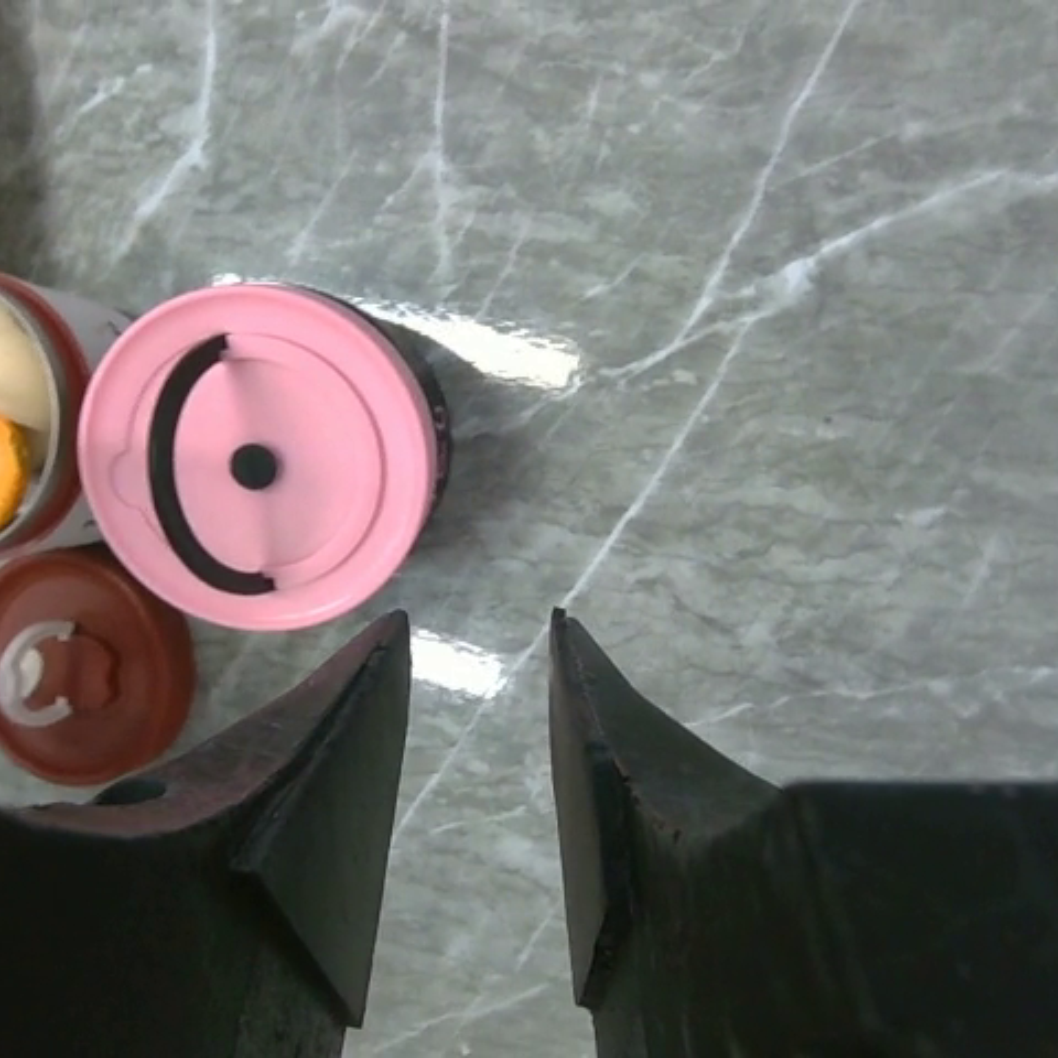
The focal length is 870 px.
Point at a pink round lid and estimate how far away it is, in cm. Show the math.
Location: (256, 430)
Opposite edges: (80, 457), (435, 457)
Span in pixels = 435 - 80 = 355 px
Real span ≈ 12.3 cm
Depth = focal length × real span / span in pixels = 870 × 12.3 / 355 = 30.1 cm
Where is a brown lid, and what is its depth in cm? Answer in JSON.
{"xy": [80, 662], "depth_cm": 39.8}
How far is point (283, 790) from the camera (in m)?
0.074
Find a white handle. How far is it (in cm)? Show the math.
Location: (20, 662)
Opposite edges: (32, 726), (34, 625)
Span in pixels = √((34 - 32)² + (726 - 625)²) = 101 px
Real span ≈ 4.8 cm
Depth = focal length × real span / span in pixels = 870 × 4.8 / 101 = 41.3 cm
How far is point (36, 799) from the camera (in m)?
0.433
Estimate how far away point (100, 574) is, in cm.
39.1
